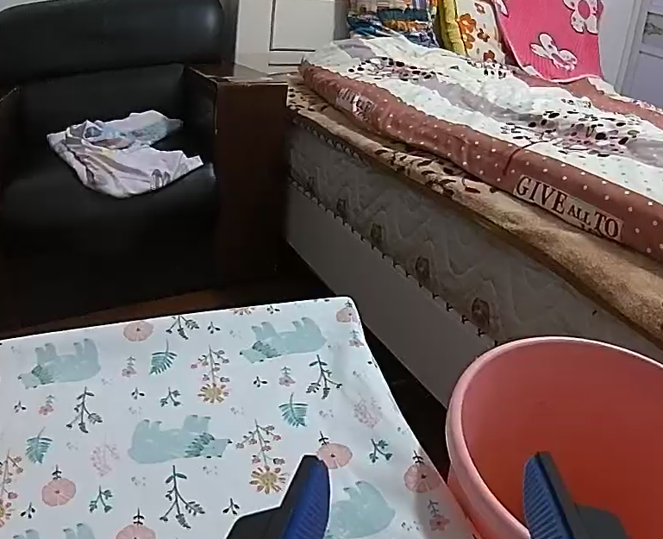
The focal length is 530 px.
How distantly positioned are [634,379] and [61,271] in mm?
1202

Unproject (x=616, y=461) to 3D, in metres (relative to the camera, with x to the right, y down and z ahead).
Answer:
(0.228, 0.154, 0.364)

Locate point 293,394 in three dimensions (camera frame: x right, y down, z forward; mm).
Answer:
(-27, 85, 360)

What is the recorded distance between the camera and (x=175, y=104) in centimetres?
154.6

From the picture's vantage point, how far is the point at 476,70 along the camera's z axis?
162.8 cm

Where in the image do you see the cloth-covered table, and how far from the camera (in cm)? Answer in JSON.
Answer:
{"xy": [2, 456], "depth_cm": 28.3}

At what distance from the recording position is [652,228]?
1.863ft

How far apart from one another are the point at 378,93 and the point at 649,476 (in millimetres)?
961

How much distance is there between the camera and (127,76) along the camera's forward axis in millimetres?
1500

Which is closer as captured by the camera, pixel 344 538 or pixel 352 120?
pixel 344 538

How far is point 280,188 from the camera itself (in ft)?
4.500

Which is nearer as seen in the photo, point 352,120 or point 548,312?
point 548,312

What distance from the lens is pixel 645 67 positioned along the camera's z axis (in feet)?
8.615

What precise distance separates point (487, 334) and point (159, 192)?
0.802m

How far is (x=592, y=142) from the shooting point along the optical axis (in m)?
0.799

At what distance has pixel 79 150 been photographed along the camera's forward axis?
1184 millimetres

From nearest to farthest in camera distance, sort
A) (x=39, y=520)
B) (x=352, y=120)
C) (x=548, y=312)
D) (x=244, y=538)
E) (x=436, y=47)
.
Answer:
1. (x=244, y=538)
2. (x=39, y=520)
3. (x=548, y=312)
4. (x=352, y=120)
5. (x=436, y=47)

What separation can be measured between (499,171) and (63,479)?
717 millimetres

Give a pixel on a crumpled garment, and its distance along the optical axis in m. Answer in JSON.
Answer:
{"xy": [122, 150], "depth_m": 1.220}

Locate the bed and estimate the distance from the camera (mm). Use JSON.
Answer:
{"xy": [648, 232], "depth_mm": 572}
